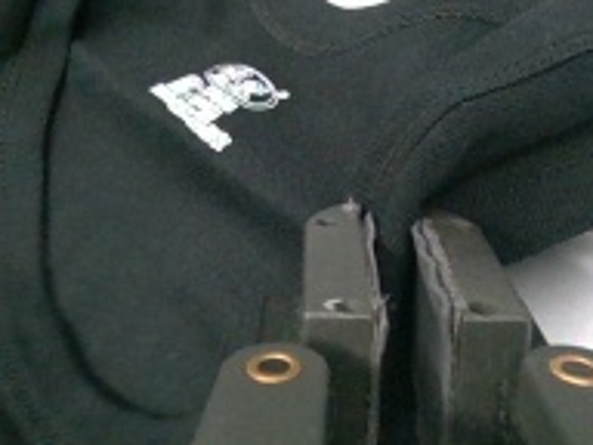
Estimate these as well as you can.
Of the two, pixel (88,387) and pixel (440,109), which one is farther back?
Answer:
pixel (88,387)
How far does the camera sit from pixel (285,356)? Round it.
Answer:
7 centimeters
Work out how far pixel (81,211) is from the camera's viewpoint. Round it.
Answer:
17 centimeters
